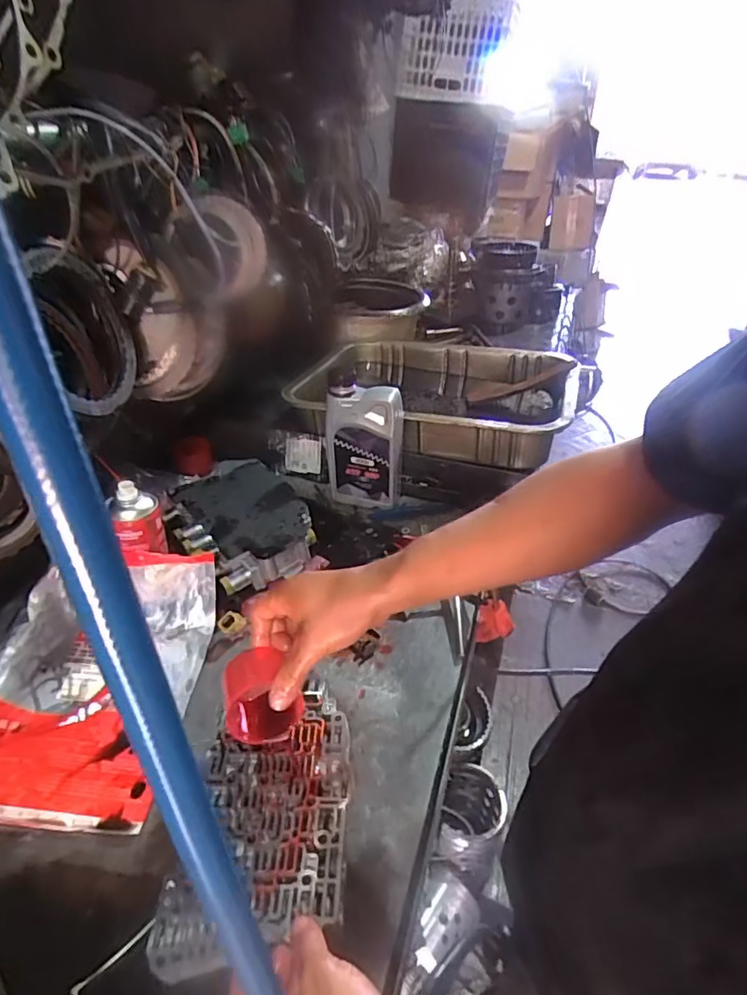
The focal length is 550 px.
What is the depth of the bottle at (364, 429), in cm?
83.6
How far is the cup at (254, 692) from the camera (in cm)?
48.2
